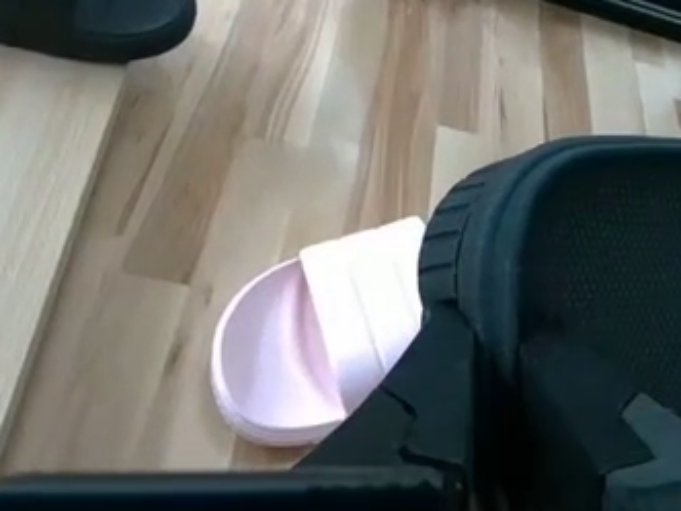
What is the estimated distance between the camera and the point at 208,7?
523mm

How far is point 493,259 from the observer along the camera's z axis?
0.096 meters

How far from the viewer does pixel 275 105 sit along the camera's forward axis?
18.96 inches

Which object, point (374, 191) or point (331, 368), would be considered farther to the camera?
point (374, 191)

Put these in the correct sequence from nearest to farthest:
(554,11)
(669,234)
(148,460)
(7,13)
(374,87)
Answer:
1. (669,234)
2. (148,460)
3. (7,13)
4. (374,87)
5. (554,11)

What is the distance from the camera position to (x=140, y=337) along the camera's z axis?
1.222 feet

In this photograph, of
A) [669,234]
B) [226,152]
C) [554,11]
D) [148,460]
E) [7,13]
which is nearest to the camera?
[669,234]

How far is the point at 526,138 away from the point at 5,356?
1.245ft

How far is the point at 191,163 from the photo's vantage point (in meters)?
0.441

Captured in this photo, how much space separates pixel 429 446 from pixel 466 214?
0.052m

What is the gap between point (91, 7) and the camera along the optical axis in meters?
0.391

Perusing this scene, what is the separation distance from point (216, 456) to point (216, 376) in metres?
0.042

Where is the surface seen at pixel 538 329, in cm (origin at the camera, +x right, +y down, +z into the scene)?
(2.8, 1.1, 9.2)

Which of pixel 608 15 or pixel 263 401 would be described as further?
pixel 608 15

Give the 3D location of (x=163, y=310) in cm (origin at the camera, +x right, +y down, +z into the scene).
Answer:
(-9.5, 3.0, 38.3)

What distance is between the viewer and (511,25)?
1.937 ft

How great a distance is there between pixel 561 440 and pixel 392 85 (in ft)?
1.557

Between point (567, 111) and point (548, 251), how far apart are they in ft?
1.549

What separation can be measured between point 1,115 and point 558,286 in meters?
0.350

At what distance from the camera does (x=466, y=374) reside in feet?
0.256

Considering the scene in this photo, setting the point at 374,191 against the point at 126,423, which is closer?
the point at 126,423

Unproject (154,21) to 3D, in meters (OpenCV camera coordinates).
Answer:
(-0.105, -0.135, 0.396)

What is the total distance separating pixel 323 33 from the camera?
1.750 ft
